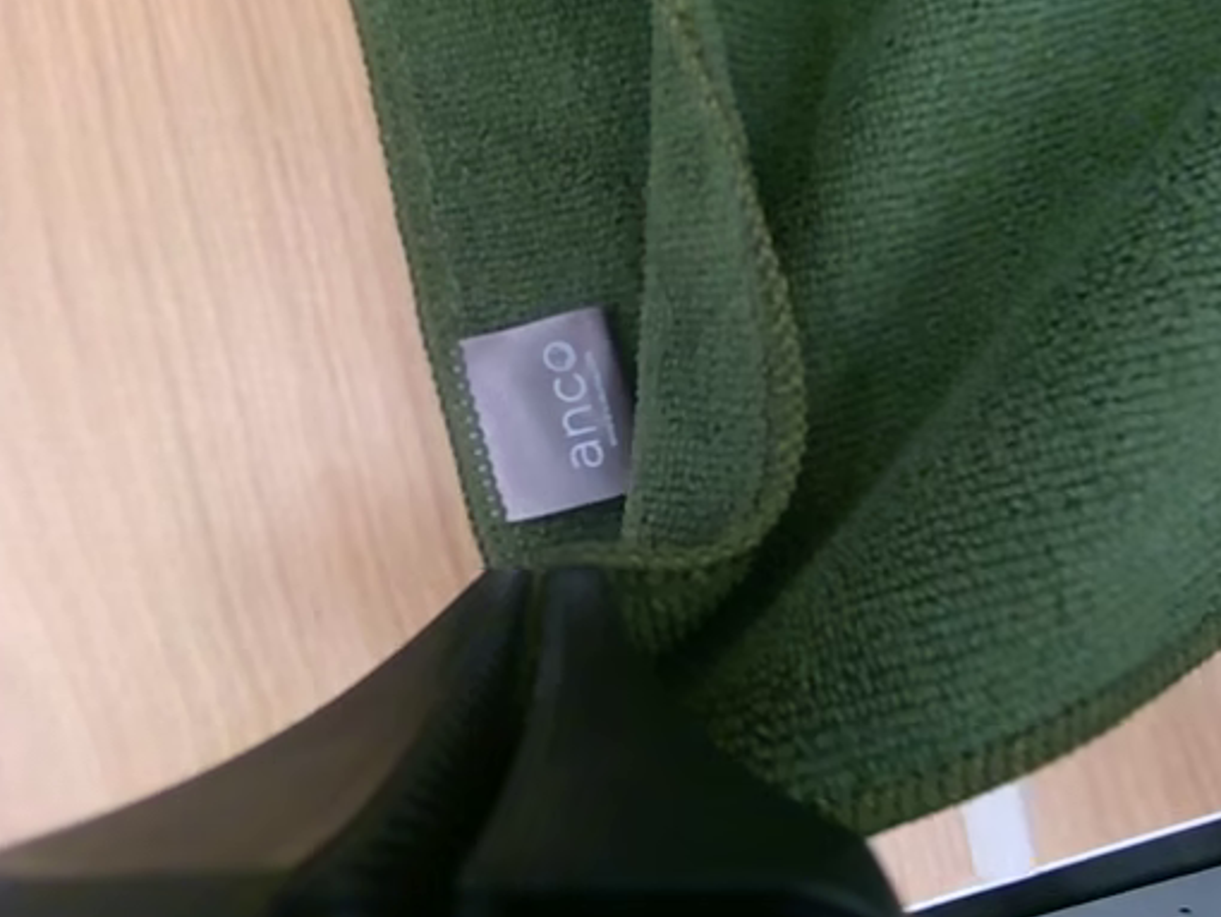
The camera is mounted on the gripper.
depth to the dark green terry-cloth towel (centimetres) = 17
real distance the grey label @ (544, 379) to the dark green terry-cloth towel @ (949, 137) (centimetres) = 9
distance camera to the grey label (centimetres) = 16
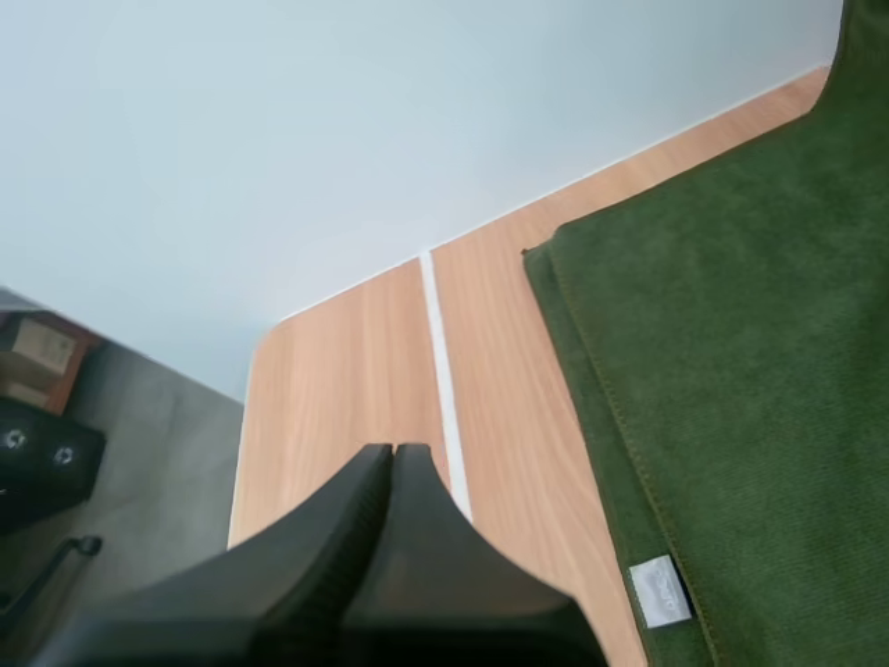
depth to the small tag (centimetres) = 29
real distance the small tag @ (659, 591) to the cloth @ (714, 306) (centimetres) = 18
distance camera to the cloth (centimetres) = 36
